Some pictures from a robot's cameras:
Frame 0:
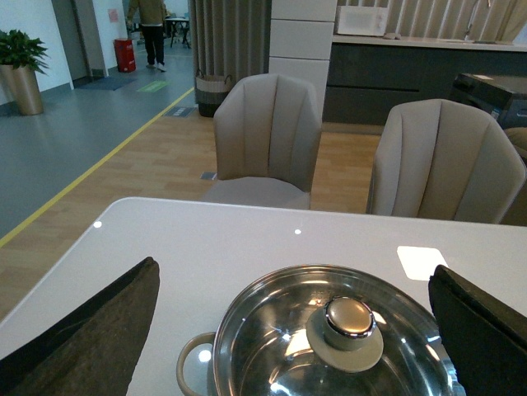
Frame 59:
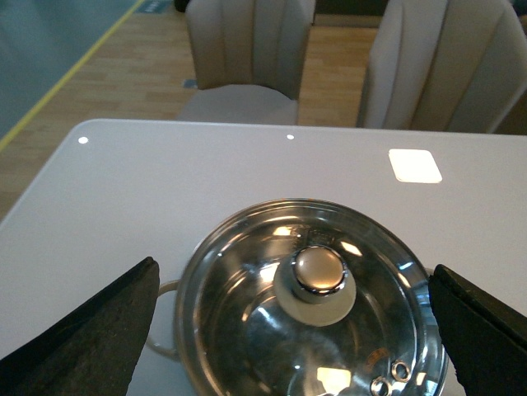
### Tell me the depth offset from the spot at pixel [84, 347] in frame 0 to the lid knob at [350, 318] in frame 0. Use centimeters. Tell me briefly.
Roughly 22.1 centimeters farther from the camera.

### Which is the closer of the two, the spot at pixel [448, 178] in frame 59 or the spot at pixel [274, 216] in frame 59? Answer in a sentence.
Pretty sure it's the spot at pixel [274, 216] in frame 59.

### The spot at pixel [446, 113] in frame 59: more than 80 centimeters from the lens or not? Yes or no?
yes

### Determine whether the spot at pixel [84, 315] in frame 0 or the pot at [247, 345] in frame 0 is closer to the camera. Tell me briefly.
The spot at pixel [84, 315] in frame 0, I think.

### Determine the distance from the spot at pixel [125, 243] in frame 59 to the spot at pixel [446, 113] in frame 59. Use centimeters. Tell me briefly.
About 110.5 centimeters apart.

